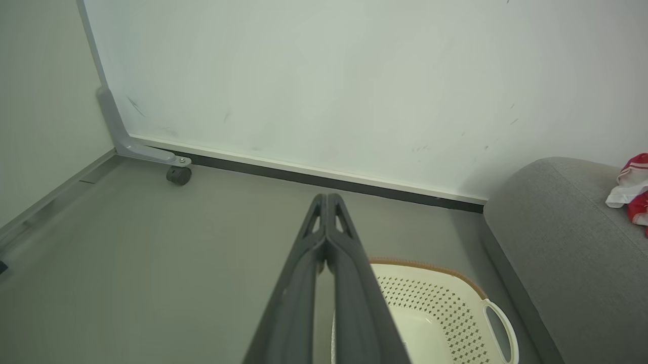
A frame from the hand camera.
- the spot at pixel (x=237, y=350) z-depth (cm): 44.4
- camera range to the spot at pixel (x=441, y=172) (cm): 77.2
- range to the black caster (cm): 67.1
